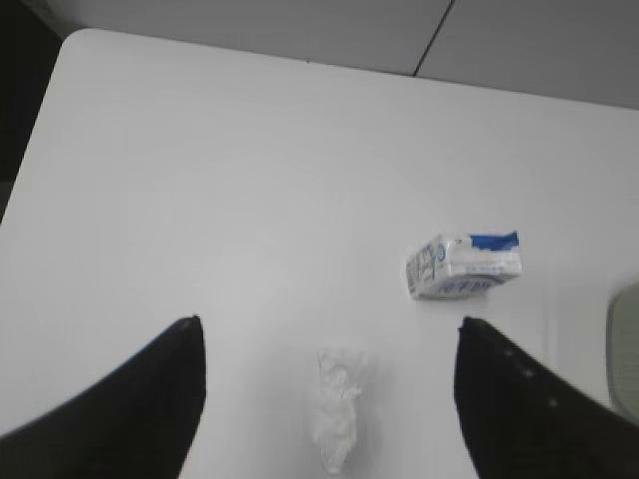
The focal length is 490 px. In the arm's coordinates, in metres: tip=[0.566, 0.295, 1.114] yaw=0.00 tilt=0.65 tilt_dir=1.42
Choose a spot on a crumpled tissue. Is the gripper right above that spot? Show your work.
Crumpled tissue: pixel (339, 419)
Spot straight below the gripper: (281, 358)
Gap right in the picture ≈ 0.049 m
Gap up in the picture ≈ -0.049 m
Picture right, in the arm's axes = (cos(yaw), sin(yaw)) = (cos(0.00), sin(0.00)) = (1.000, 0.000)
Picture up, in the arm's axes = (-sin(yaw), cos(yaw)) = (0.000, 1.000)
Move = gap right × picture right + gap up × picture up = 0.049 × (1.000, 0.000) + (-0.049) × (0.000, 1.000) = (0.049, -0.049) m
Goal = tip + move = (0.566, 0.295) + (0.049, -0.049) = (0.615, 0.246) m
Distance to move = √(0.049² + (-0.049)²) = 0.069 m
Lined up (within 0.02 m)? 0.069 ≥ 0.02, so no
